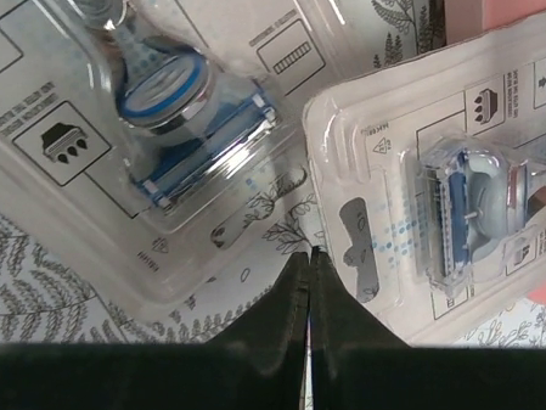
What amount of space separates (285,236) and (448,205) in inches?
2.11

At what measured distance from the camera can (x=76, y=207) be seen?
0.422 feet

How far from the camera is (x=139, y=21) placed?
117 mm

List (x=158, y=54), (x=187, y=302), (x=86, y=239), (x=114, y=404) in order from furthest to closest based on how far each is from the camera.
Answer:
(x=187, y=302)
(x=86, y=239)
(x=158, y=54)
(x=114, y=404)

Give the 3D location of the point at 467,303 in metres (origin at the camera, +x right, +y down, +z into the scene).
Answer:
(0.071, 0.036, 0.169)

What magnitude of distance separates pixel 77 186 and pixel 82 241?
0.051 ft

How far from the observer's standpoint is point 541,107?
0.147 meters

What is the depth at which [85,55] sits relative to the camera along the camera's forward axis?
117 mm

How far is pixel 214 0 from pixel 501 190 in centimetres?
9.6

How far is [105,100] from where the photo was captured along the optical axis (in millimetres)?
122

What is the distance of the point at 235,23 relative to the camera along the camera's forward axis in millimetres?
128

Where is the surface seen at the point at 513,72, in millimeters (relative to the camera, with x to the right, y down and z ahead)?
(72, -40, 136)

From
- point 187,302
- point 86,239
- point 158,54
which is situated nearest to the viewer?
point 158,54

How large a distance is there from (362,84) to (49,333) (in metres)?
0.109

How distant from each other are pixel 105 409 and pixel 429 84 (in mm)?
117

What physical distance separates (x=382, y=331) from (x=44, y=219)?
9.0cm

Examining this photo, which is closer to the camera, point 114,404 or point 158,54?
point 114,404

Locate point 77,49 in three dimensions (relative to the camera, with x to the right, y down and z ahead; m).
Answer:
(-0.046, -0.037, 0.115)

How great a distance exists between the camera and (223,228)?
149 millimetres

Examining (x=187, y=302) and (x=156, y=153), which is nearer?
(x=156, y=153)

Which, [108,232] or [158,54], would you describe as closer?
[158,54]

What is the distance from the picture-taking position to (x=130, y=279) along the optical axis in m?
0.142

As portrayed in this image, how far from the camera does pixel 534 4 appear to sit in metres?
0.133
